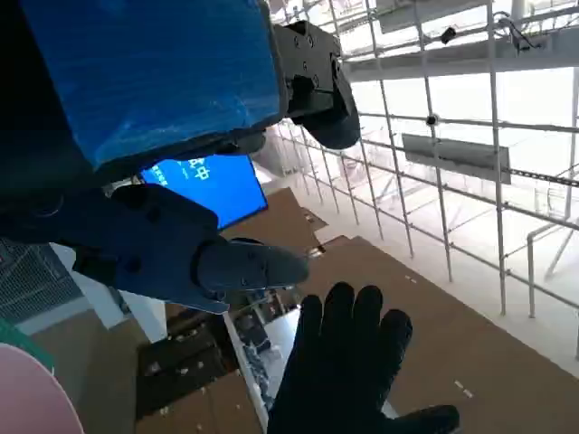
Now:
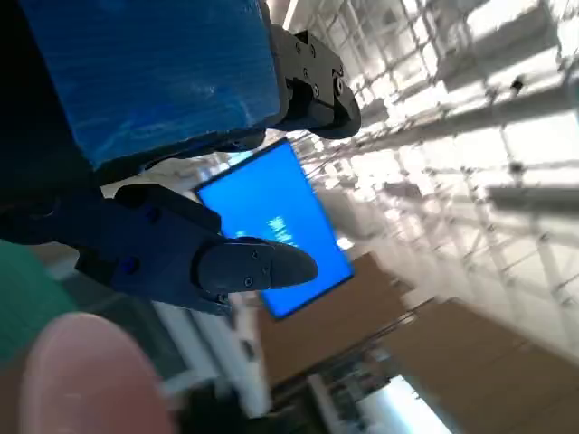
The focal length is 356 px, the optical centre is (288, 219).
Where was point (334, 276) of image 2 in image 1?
[248, 206]
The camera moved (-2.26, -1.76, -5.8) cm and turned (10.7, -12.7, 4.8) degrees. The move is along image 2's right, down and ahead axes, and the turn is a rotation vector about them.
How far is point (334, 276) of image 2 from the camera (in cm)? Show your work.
Same point in image 1: (248, 206)
Lens distortion: small
Corrected for the turn = (248, 206) rotated by (-10.7, 12.7, -4.8) degrees = (329, 273)
Disparity in x = 329 − 334 = -5 px, too small to triangulate
Depth by eye ≈ 122.0 cm
